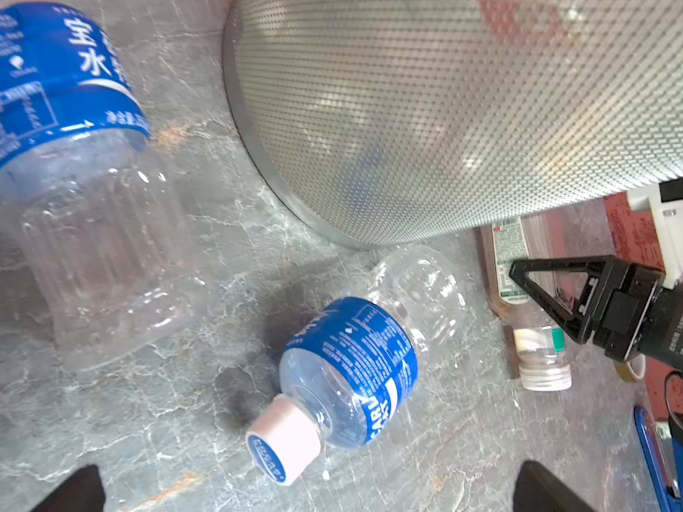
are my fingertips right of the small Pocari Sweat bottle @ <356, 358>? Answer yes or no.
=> No.
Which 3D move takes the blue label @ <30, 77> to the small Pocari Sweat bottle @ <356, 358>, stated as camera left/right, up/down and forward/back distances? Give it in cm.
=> Right: 12 cm, down: 10 cm, forward: 6 cm.
